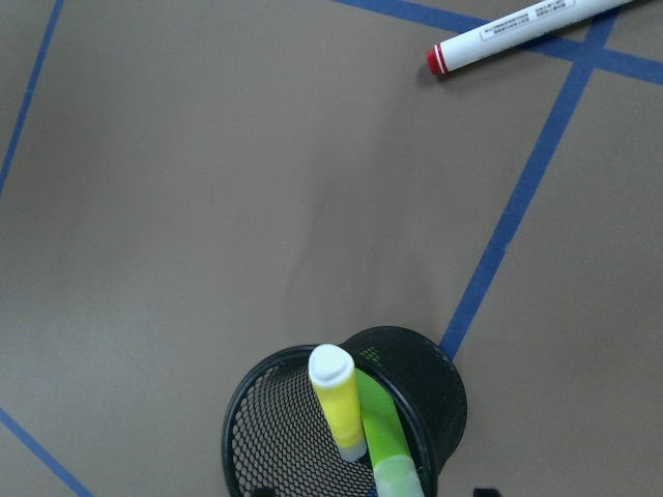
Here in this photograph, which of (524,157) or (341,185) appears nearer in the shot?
(524,157)

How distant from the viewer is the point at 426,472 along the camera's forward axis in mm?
167

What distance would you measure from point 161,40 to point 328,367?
11.55 inches

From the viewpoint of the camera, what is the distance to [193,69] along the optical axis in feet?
1.101

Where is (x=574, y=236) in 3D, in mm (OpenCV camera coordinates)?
(120, -5, 237)

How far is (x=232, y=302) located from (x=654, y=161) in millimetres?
248

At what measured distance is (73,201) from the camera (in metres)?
0.379

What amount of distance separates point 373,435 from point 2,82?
0.445m

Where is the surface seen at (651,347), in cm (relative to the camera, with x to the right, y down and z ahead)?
(14.9, 4.7, 22.3)

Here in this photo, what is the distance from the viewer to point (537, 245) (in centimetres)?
24.4

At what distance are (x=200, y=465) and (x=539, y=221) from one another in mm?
264

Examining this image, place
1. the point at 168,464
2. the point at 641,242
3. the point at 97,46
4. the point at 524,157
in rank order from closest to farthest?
1. the point at 641,242
2. the point at 524,157
3. the point at 168,464
4. the point at 97,46

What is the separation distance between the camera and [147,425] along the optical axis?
342 mm

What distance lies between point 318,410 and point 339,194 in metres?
0.124

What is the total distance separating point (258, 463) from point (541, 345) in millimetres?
149

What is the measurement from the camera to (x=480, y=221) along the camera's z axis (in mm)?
255

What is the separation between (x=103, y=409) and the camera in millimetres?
359

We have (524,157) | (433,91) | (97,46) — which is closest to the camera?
(524,157)

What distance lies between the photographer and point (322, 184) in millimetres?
292

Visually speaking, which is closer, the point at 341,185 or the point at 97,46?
the point at 341,185

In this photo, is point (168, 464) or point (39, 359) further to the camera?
point (39, 359)

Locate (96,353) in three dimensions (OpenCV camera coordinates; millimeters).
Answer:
(-179, 81, 363)

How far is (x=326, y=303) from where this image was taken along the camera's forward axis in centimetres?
28.9
